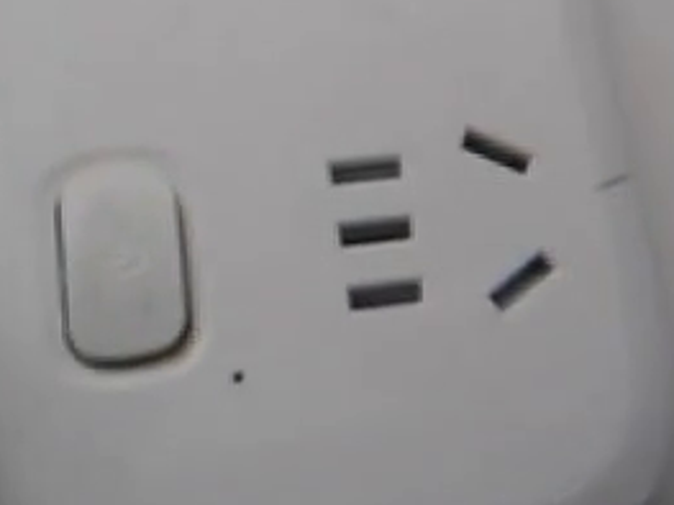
(1) What's the camera depth reading for point x=283, y=452?
Solution: 11.9 cm.
(2) How far does the camera sit from point x=80, y=460?
Solution: 11.5 cm.
(3) How far away does point x=313, y=449 sit from the point where this was shot?
Solution: 11.9 cm.
